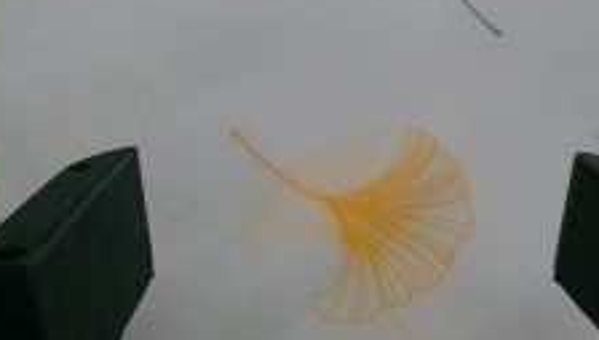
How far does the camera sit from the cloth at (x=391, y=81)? Roughly 15.6 centimetres
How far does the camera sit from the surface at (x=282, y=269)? Roughly 12.5 centimetres
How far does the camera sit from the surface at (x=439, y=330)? Roughly 12.1 centimetres
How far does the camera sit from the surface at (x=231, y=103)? Roughly 14.7 centimetres
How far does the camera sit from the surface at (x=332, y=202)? Roughly 13.5 centimetres
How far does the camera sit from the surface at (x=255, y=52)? Roughly 15.6 centimetres
